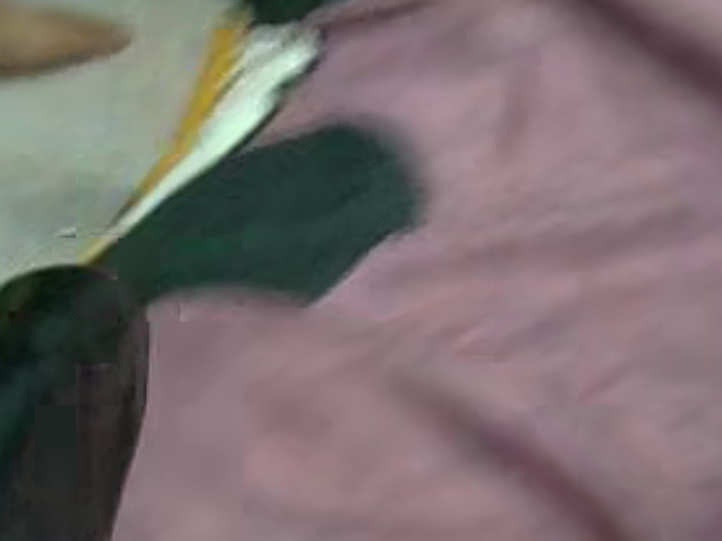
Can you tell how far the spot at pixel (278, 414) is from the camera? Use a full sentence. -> The distance from the camera to the spot at pixel (278, 414) is 215 millimeters.
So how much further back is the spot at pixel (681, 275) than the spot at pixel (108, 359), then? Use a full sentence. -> Relative to the spot at pixel (108, 359), the spot at pixel (681, 275) is further back by 165 millimeters.
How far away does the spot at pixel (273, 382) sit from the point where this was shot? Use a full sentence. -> The depth of the spot at pixel (273, 382) is 220 millimeters.
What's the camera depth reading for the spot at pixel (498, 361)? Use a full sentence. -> The spot at pixel (498, 361) lies at roughly 225 millimeters from the camera.
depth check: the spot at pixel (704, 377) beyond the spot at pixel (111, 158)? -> No.
